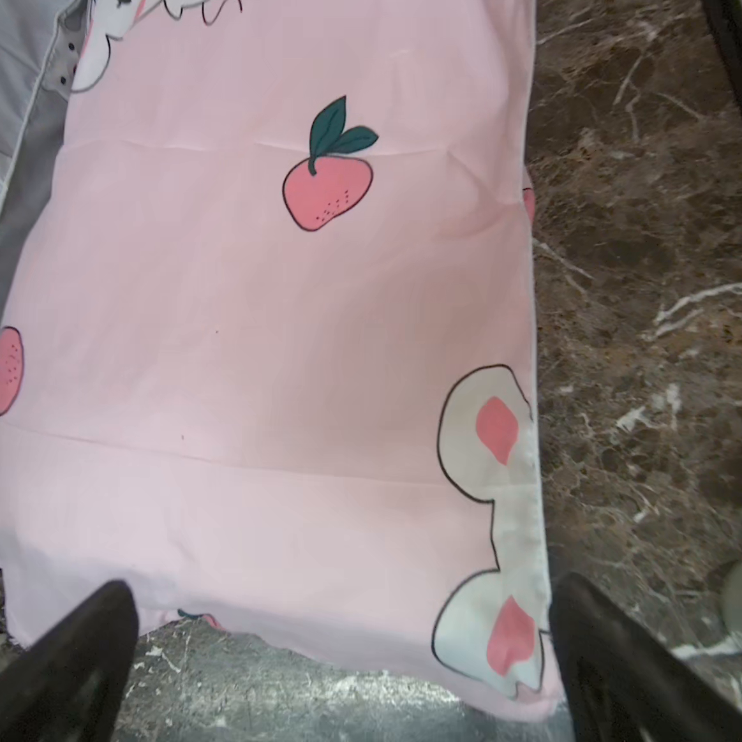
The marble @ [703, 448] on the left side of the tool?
Nope
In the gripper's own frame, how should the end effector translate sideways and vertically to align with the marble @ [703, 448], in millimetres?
Right 229 mm and down 81 mm
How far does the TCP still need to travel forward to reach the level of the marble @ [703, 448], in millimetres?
159 mm
